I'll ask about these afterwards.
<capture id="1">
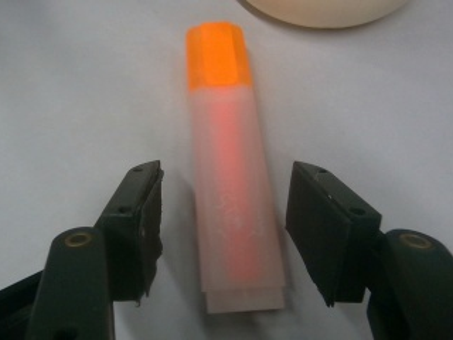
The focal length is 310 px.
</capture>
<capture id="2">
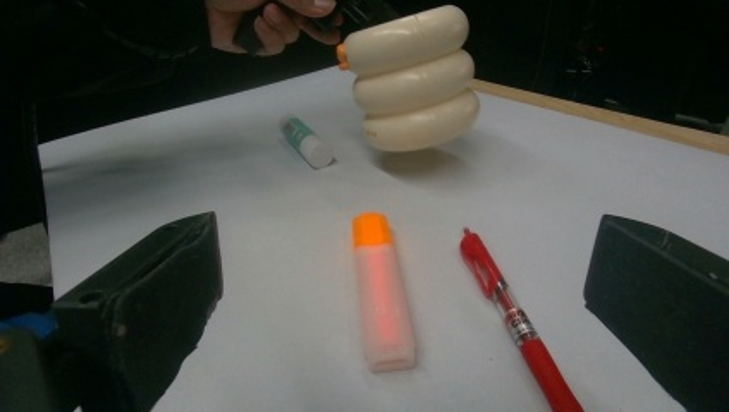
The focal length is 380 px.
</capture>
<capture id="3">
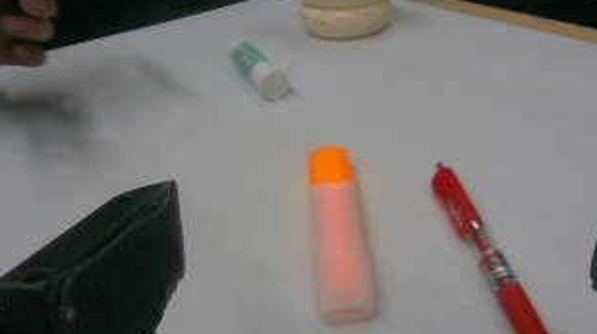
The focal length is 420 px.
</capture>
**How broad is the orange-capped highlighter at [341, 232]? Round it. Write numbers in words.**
Three centimetres

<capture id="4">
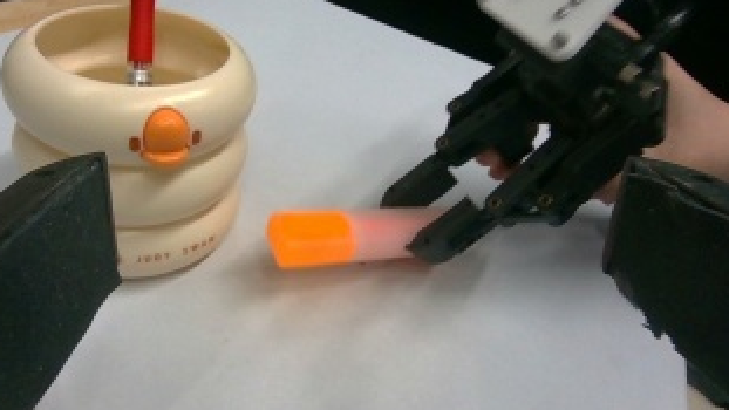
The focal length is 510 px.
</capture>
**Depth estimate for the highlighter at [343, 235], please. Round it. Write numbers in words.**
Twenty-four centimetres

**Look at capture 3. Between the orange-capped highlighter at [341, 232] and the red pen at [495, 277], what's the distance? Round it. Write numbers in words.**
Seven centimetres

